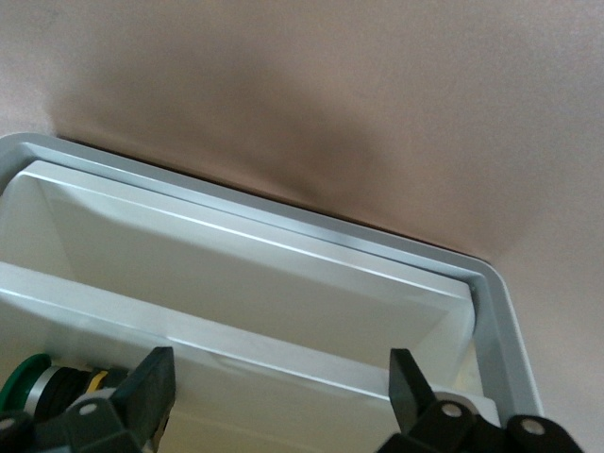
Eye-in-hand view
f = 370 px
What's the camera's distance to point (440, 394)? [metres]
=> 0.128
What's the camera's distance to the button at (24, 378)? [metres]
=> 0.159
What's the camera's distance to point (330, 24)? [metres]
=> 0.141
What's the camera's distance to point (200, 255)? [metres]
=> 0.213
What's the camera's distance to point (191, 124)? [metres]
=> 0.185
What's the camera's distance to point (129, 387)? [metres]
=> 0.118
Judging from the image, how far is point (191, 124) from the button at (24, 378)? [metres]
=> 0.138
